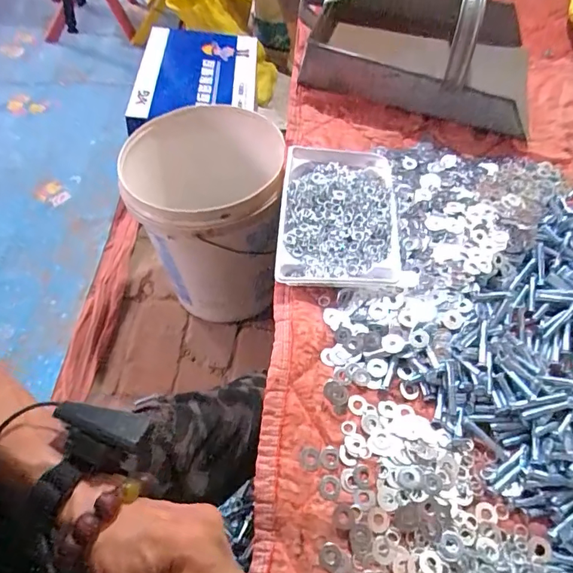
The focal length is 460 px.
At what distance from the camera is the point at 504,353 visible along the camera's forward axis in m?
0.511

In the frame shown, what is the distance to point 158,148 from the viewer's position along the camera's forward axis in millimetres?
859

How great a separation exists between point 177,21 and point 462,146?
2.961ft

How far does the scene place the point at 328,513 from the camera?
1.420 feet

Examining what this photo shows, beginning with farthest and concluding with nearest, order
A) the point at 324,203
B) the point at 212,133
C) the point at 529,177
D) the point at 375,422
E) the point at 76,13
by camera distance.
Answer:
the point at 76,13 → the point at 212,133 → the point at 529,177 → the point at 324,203 → the point at 375,422

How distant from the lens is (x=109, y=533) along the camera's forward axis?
1.028 feet

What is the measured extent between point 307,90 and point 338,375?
18.66 inches

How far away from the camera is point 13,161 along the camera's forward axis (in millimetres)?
1148

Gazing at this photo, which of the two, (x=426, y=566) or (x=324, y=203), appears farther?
(x=324, y=203)

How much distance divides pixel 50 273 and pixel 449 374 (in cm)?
90.4

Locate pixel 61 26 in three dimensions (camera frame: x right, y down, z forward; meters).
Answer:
(-0.641, -0.741, 1.323)

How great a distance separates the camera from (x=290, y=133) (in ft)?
2.321

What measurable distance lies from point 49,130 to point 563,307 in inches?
46.52

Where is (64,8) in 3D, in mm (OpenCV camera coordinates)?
(-628, -785, 1313)

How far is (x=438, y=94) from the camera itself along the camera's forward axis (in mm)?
684

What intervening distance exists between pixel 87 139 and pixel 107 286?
0.390 m

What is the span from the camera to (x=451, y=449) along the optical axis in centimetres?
47.5

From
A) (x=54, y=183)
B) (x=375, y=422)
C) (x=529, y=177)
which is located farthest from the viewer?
(x=54, y=183)

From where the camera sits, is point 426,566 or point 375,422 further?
point 375,422

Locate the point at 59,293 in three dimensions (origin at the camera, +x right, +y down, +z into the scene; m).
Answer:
(-0.500, 0.016, 1.023)

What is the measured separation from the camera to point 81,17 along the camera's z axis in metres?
1.312

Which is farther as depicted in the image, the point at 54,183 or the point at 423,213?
the point at 54,183

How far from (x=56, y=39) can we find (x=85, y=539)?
4.717 feet
